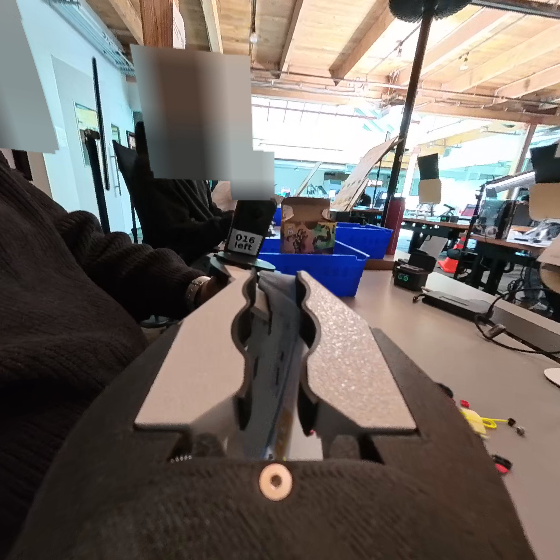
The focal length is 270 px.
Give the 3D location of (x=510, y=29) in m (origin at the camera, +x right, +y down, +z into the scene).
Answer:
(3.344, -3.621, 4.185)

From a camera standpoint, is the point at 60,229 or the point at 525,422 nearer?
the point at 525,422

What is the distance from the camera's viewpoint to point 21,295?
0.220 metres

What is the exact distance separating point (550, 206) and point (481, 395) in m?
2.008

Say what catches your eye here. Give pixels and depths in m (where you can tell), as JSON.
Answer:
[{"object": "cable", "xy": [498, 329]}, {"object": "booklet", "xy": [283, 357], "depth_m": 0.151}, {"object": "cardboard box", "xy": [307, 232], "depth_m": 0.696}]

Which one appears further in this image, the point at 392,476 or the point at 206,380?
the point at 206,380

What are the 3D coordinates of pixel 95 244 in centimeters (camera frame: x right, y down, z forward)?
(-26.9, -5.0, 39.4)

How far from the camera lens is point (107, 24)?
4.555 metres

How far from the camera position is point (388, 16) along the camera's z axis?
12.786 ft

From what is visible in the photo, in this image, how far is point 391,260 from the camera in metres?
0.965

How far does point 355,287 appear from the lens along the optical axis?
2.108 feet

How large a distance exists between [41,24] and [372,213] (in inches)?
194.33

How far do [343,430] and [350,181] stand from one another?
158.9 cm

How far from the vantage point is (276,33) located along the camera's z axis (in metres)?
4.638

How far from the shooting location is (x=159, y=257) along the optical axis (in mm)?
395

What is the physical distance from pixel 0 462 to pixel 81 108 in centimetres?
523.4

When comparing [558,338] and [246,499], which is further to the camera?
[558,338]

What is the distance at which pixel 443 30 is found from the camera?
4.309m
